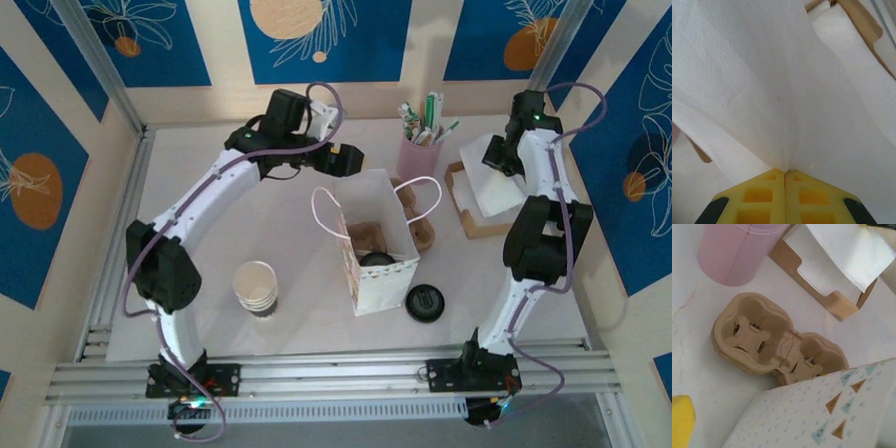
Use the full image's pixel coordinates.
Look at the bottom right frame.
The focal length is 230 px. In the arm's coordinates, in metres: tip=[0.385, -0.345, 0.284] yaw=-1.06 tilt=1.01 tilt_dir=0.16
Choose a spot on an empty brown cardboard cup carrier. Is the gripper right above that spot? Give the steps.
Empty brown cardboard cup carrier: pixel (767, 338)
Spot straight below the gripper: (704, 428)
Error right in the picture ≈ 0.070 m
Error up in the picture ≈ 0.131 m
Picture right, in the arm's axes = (cos(yaw), sin(yaw)) = (cos(-1.06), sin(-1.06)) = (0.489, -0.872)
Picture up, in the arm's axes = (-sin(yaw), cos(yaw)) = (0.872, 0.489)
Move = error right * picture right + error up * picture up = 0.070 * (0.489, -0.872) + 0.131 * (0.872, 0.489) = (0.148, 0.003) m
Goal = tip + move = (0.385, -0.345) + (0.148, 0.003) = (0.533, -0.342) m
Length of the move = sqrt(0.148^2 + 0.003^2) = 0.148 m
Lined up (within 0.02 m)? 0.148 >= 0.02, so no
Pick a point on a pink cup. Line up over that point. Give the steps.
Pink cup: pixel (735, 250)
Spot straight below the gripper: (704, 428)
Error right in the picture ≈ -0.011 m, ignoring height (the point only appears right of the landing spot because of the viewpoint)
Error up in the picture ≈ 0.218 m
Picture right, in the arm's axes = (cos(yaw), sin(yaw)) = (cos(-1.06), sin(-1.06)) = (0.489, -0.872)
Picture up, in the arm's axes = (-sin(yaw), cos(yaw)) = (0.872, 0.489)
Move = error right * picture right + error up * picture up = -0.011 * (0.489, -0.872) + 0.218 * (0.872, 0.489) = (0.185, 0.116) m
Goal = tip + move = (0.385, -0.345) + (0.185, 0.116) = (0.570, -0.229) m
Length of the move = sqrt(0.185^2 + 0.116^2) = 0.218 m
Lined up before the move (within 0.02 m)? 0.218 >= 0.02, so no
